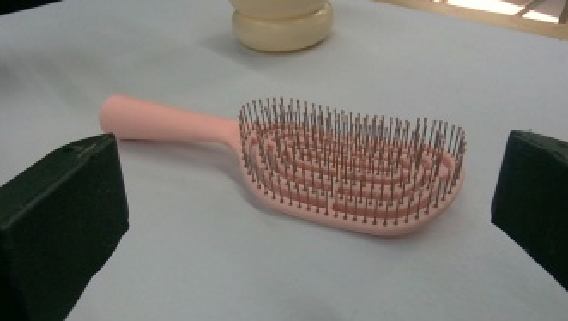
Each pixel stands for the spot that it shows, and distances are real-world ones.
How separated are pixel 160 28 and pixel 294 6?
7.71 inches

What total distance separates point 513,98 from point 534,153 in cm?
21.7

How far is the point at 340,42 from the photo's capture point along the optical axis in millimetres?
367

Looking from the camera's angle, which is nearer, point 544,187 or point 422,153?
point 544,187

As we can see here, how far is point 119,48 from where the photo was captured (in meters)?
0.396

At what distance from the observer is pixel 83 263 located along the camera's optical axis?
0.072 m

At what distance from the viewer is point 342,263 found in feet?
0.560

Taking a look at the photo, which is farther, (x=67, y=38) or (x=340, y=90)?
(x=67, y=38)

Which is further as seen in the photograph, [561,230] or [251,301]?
[251,301]

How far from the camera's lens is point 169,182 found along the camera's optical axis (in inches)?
8.82

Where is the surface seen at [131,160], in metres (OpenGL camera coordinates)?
(-0.100, 0.000, -0.244)

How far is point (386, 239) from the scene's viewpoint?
0.179 metres

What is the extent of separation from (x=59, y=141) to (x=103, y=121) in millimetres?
51

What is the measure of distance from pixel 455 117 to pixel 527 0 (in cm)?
282.8

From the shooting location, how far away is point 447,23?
1.268 ft

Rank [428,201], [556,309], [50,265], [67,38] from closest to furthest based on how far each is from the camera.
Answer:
[50,265], [556,309], [428,201], [67,38]

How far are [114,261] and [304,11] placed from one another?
255mm

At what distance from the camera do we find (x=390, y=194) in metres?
0.186

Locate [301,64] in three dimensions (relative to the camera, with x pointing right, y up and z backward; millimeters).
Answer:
(15, 87, -334)

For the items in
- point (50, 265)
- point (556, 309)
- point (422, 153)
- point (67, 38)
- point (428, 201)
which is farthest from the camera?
point (67, 38)

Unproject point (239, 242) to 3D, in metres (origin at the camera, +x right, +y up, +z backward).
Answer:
(-0.022, -0.041, -0.185)

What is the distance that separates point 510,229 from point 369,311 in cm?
7.9

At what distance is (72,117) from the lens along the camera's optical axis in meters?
0.292
